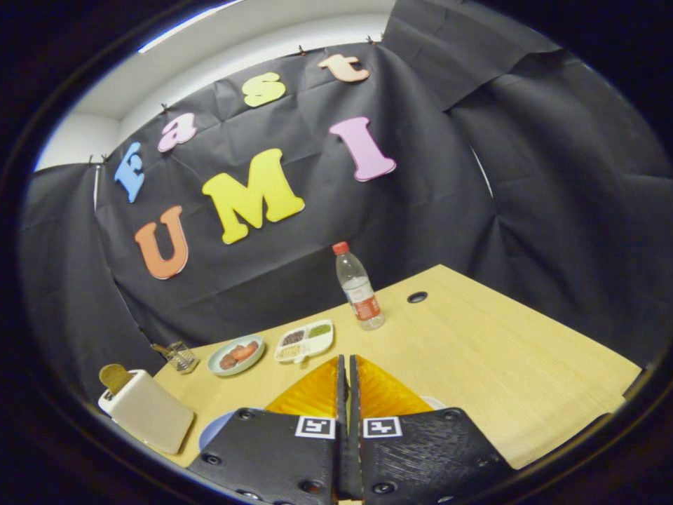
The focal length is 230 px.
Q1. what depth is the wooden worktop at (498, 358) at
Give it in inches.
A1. Approximately 9.3 inches.

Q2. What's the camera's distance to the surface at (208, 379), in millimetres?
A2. Approximately 471 millimetres.

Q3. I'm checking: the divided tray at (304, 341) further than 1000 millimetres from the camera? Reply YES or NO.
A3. NO

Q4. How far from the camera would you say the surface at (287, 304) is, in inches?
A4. Somewhere near 33.0 inches.

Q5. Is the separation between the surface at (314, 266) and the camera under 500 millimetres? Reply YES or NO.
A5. NO

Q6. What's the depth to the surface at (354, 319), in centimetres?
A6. Roughly 58.5 centimetres.

